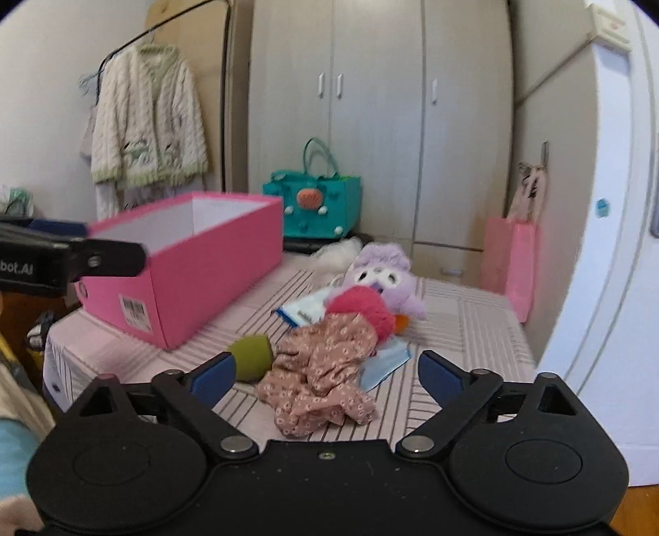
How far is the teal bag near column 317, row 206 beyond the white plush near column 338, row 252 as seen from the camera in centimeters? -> Compared with the white plush near column 338, row 252, the teal bag near column 317, row 206 is farther from the lens by 58 cm.
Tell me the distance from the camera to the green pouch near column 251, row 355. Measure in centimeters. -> The distance between the lens and the green pouch near column 251, row 355 is 26 cm.
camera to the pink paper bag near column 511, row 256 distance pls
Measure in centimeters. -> The pink paper bag near column 511, row 256 is at a depth of 67 cm.
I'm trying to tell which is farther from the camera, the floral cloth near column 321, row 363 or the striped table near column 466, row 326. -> Of the floral cloth near column 321, row 363 and the striped table near column 466, row 326, the one farther from the camera is the striped table.
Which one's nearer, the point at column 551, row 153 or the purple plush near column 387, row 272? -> Comparing the point at column 551, row 153 with the purple plush near column 387, row 272, the nearer to the camera is the purple plush near column 387, row 272.
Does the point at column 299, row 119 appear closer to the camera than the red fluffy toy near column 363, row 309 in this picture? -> no
